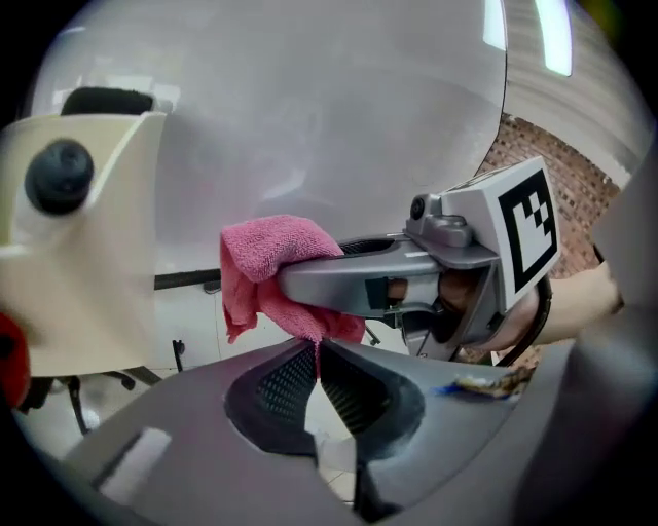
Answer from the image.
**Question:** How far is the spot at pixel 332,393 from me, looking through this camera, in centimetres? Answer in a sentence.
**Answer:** The spot at pixel 332,393 appears at a camera distance of 7.2 cm.

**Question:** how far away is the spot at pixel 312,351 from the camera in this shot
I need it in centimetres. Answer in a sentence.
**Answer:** Relative to the camera, the spot at pixel 312,351 sits at a depth of 8.1 cm.

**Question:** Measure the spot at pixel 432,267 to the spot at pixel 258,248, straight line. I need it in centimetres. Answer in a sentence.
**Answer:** The actual distance between the spot at pixel 432,267 and the spot at pixel 258,248 is close to 11.1 cm.

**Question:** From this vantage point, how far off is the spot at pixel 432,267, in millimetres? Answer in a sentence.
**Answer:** From where the picture was taken, the spot at pixel 432,267 is about 86 mm away.

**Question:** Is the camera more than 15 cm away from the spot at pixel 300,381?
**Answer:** no

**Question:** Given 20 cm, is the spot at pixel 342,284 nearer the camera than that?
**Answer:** yes

